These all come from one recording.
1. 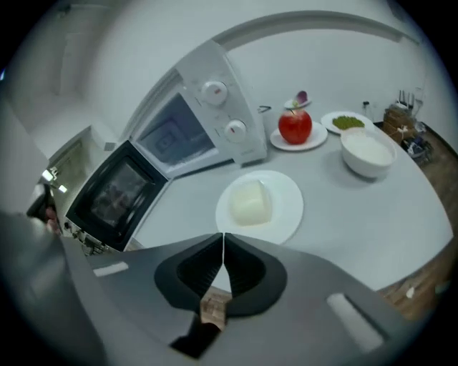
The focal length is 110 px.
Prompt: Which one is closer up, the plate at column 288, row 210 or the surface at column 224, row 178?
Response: the plate at column 288, row 210

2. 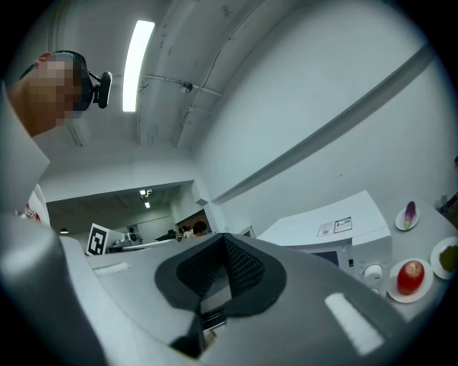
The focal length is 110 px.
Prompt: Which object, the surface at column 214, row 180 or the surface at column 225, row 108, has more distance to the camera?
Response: the surface at column 214, row 180

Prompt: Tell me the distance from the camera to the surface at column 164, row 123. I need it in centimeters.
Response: about 200.3 cm

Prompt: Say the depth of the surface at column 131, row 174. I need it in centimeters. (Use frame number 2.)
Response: about 174.5 cm

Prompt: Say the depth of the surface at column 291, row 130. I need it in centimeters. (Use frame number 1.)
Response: about 20.0 cm

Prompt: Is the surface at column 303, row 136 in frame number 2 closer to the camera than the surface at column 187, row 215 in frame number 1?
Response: nope

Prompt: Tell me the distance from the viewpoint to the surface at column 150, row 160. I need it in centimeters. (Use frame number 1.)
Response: about 37.2 cm

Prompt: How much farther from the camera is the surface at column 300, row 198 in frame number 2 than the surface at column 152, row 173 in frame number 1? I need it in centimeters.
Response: 74.6 cm

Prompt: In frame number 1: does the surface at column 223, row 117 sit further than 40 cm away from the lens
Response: nope

